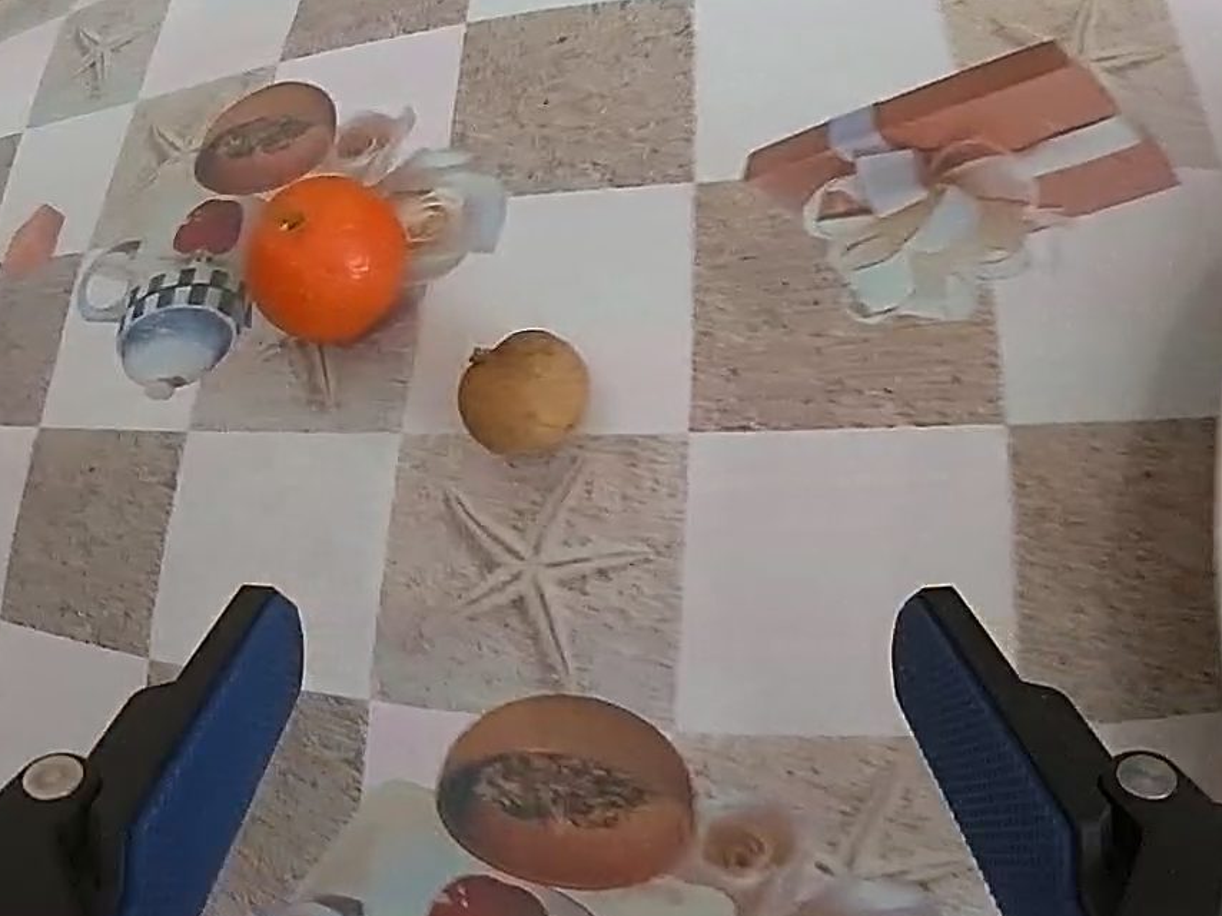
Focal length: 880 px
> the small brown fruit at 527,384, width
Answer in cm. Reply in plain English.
A grasp on the small brown fruit at 527,384 requires a jaw opening of about 2.7 centimeters.
